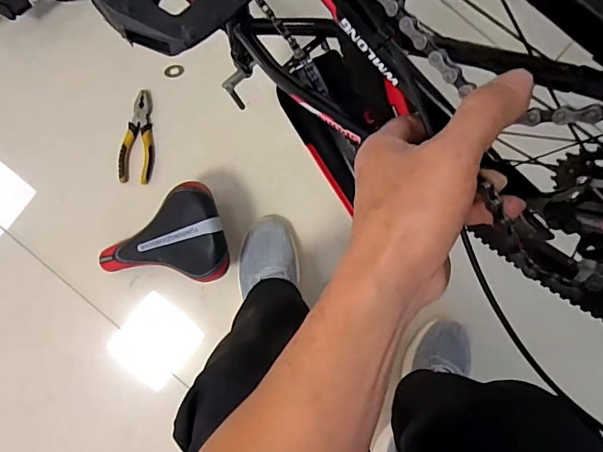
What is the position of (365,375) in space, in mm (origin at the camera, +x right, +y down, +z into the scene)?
(32, 76, 227)

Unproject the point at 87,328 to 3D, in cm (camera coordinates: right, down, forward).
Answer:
(-41.0, 19.9, 81.9)

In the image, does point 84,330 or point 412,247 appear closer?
point 412,247

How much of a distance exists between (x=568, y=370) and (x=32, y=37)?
1188 millimetres

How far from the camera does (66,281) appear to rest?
2.573 ft

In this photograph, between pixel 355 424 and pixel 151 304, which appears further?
pixel 151 304

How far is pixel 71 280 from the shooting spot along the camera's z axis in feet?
2.58

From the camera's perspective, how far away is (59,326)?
82.9 centimetres

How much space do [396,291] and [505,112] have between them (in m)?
0.10

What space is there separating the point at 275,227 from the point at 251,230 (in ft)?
0.14

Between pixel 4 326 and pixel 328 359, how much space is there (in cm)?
84.2

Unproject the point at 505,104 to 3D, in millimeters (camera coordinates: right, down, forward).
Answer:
(99, -58, 233)

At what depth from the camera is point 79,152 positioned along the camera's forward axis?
2.621ft

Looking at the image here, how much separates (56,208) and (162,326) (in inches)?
11.24

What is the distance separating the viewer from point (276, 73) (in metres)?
0.50

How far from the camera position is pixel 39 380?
815mm

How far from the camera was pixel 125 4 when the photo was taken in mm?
228

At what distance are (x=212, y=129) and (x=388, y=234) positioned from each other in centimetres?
68.2

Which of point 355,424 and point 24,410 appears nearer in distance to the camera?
point 355,424

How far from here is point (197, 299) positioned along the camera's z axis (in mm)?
823

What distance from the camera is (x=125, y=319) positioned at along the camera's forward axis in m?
0.80
